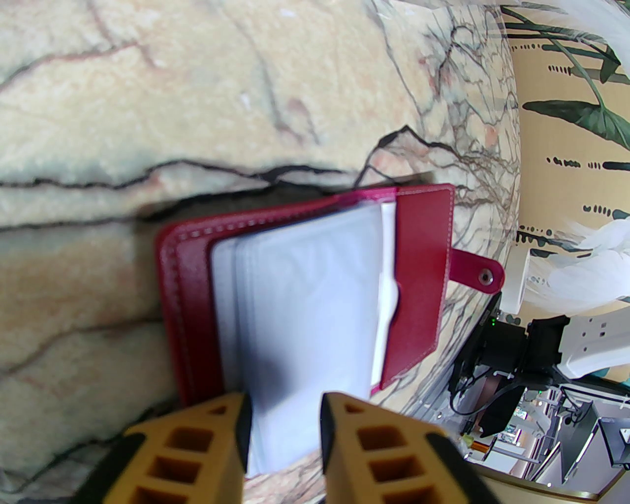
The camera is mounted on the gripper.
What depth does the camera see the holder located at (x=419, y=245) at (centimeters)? Somewhere near 14.3 cm.
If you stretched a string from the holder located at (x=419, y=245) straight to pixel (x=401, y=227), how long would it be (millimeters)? My estimate is 19 mm.
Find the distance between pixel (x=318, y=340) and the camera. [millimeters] It's roughly 101 mm from the lens.
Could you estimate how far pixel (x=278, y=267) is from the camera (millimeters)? Estimated at 83 mm.
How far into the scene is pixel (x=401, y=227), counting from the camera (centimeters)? Somewhere near 13.2 cm.
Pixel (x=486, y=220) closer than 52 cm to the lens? Yep
